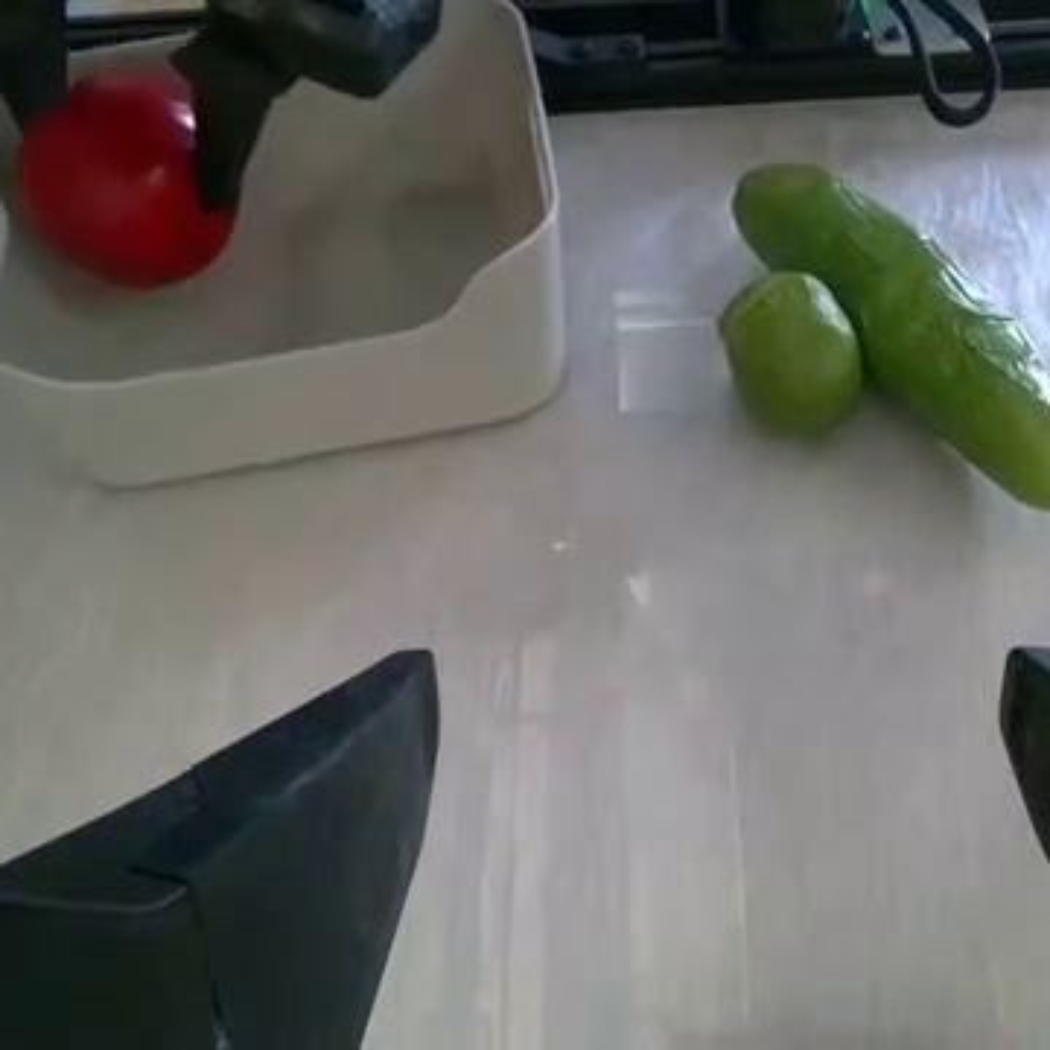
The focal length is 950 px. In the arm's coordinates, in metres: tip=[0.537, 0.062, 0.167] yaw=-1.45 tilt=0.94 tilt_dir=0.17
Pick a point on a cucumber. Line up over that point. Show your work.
Cucumber: at (952, 354)
Spot straight below the gripper: (729, 944)
Gap right in the picture ≈ 0.076 m
Gap up in the picture ≈ 0.163 m
Picture right, in the arm's axes = (cos(yaw), sin(yaw)) = (cos(-1.45), sin(-1.45)) = (0.121, -0.993)
Picture up, in the arm's axes = (-sin(yaw), cos(yaw)) = (0.993, 0.121)
Move = gap right × picture right + gap up × picture up = 0.076 × (0.121, -0.993) + 0.163 × (0.993, 0.121) = (0.171, -0.056) m
New position = tip + move = (0.537, 0.062) + (0.171, -0.056) = (0.708, 0.006) m
Distance to move = √(0.171² + (-0.056)²) = 0.180 m
Lined up already (within 0.02 m)? 0.180 ≥ 0.02, so no
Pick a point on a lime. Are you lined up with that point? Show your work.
Lime: at (794, 360)
Spot straight below the gripper: (729, 944)
Gap right in the picture ≈ 0.028 m
Gap up in the picture ≈ 0.166 m
Picture right, in the arm's axes = (cos(yaw), sin(yaw)) = (cos(-1.45), sin(-1.45)) = (0.121, -0.993)
Picture up, in the arm's axes = (-sin(yaw), cos(yaw)) = (0.993, 0.121)
Move = gap right × picture right + gap up × picture up = 0.028 × (0.121, -0.993) + 0.166 × (0.993, 0.121) = (0.168, -0.008) m
New position = tip + move = (0.537, 0.062) + (0.168, -0.008) = (0.705, 0.054) m
Distance to move = √(0.168² + (-0.008)²) = 0.168 m
Lined up (within 0.02 m)? 0.168 ≥ 0.02, so no
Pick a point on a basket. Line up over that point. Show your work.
Basket: at (427, 351)
Spot straight below the gripper: (729, 944)
Gap right in the picture ≈ -0.088 m
Gap up in the picture ≈ 0.168 m
Picture right, in the arm's axes = (cos(yaw), sin(yaw)) = (cos(-1.45), sin(-1.45)) = (0.121, -0.993)
Picture up, in the arm's axes = (-sin(yaw), cos(yaw)) = (0.993, 0.121)
Move = gap right × picture right + gap up × picture up = -0.088 × (0.121, -0.993) + 0.168 × (0.993, 0.121) = (0.156, 0.108) m
New position = tip + move = (0.537, 0.062) + (0.156, 0.108) = (0.693, 0.170) m
Distance to move = √(0.156² + 0.108²) = 0.190 m
Lined up already (within 0.02 m)? 0.190 ≥ 0.02, so no
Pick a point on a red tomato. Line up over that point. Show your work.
Red tomato: at (109, 147)
Spot straight below the gripper: (729, 944)
Gap right in the picture ≈ -0.194 m
Gap up in the picture ≈ 0.230 m
Picture right, in the arm's axes = (cos(yaw), sin(yaw)) = (cos(-1.45), sin(-1.45)) = (0.121, -0.993)
Picture up, in the arm's axes = (-sin(yaw), cos(yaw)) = (0.993, 0.121)
Move = gap right × picture right + gap up × picture up = -0.194 × (0.121, -0.993) + 0.230 × (0.993, 0.121) = (0.205, 0.220) m
New position = tip + move = (0.537, 0.062) + (0.205, 0.220) = (0.742, 0.282) m
Distance to move = √(0.205² + 0.220²) = 0.301 m
Lined up already (within 0.02 m)? 0.301 ≥ 0.02, so no
